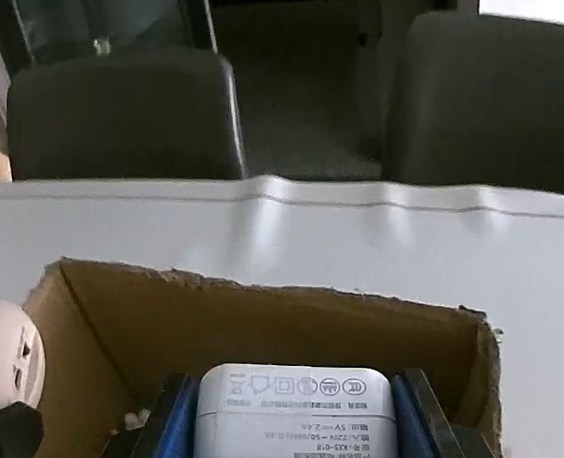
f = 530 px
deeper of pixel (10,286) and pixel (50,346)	pixel (10,286)
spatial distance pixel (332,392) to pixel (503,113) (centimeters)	62.4
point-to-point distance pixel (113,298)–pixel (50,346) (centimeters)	4.7
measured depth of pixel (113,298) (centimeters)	28.0
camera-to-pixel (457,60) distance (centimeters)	62.8
